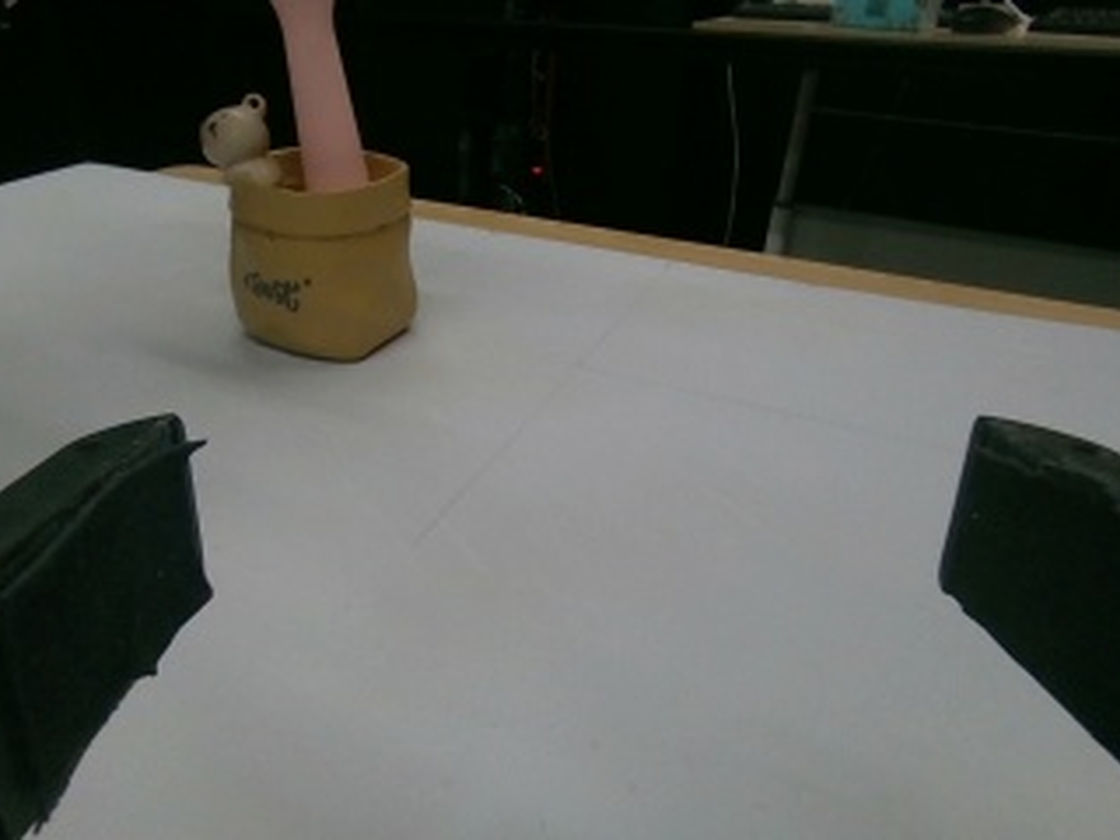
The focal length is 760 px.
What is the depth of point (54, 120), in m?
1.243
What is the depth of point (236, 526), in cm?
24.2
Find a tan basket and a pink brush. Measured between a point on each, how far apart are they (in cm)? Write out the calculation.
Tan basket: pixel (320, 243), depth: about 30.8 cm
Pink brush: pixel (334, 166), depth: about 31.8 cm
Gap in the image plane: about 3.5 cm
Depth gap = 31.8 - 30.8 = 1.0 cm
Straight-line distance = sqrt(gap in the image plane^2 + depth gap^2) = sqrt(3.5^2 + 1.0^2) = 3.6 cm
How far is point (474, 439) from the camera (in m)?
0.286
